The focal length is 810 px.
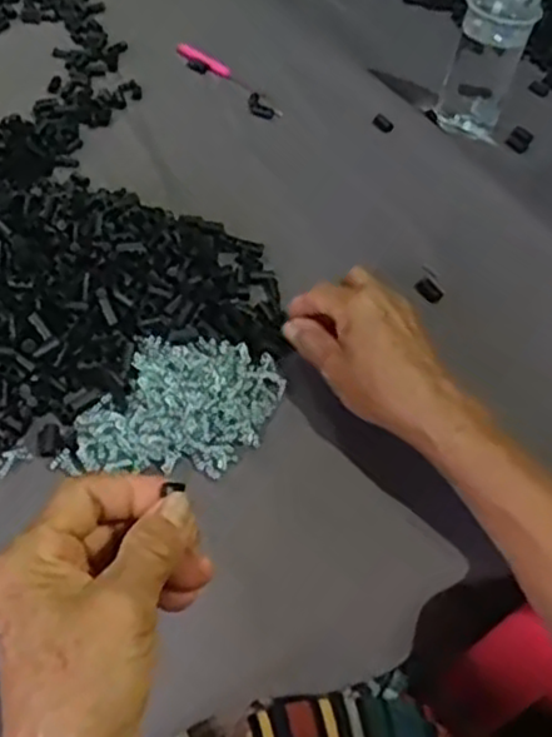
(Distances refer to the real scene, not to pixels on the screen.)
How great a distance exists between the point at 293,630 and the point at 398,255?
30.4 cm

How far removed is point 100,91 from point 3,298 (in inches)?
11.52

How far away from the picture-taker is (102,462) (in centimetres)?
45.4

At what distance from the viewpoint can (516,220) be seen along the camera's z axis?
2.122ft

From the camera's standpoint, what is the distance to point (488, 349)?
24.59 inches

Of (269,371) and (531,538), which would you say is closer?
(531,538)

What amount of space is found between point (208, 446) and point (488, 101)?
1.654ft

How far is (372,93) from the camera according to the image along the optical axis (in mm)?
752

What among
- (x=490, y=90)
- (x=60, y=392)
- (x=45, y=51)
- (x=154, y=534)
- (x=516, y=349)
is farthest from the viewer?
(x=490, y=90)

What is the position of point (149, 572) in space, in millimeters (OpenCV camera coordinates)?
(-44, 70, 289)

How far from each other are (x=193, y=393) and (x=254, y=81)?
14.97 inches

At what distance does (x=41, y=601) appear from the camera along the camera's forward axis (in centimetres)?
27.7

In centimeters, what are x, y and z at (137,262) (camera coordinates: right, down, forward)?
(-8.8, -6.7, 50.5)

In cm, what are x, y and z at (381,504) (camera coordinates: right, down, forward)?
(5.8, 7.5, 47.2)

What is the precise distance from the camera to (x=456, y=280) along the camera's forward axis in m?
0.628

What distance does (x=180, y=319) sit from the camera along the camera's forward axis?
497mm

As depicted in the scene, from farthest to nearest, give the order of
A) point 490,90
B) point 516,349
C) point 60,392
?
point 490,90 → point 516,349 → point 60,392

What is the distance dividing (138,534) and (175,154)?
1.446 ft

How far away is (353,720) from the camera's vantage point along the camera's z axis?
498 millimetres

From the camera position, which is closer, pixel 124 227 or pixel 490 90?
pixel 124 227

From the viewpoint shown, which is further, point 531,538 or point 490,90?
point 490,90

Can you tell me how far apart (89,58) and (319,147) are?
23.7 centimetres

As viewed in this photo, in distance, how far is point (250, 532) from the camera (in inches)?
18.06
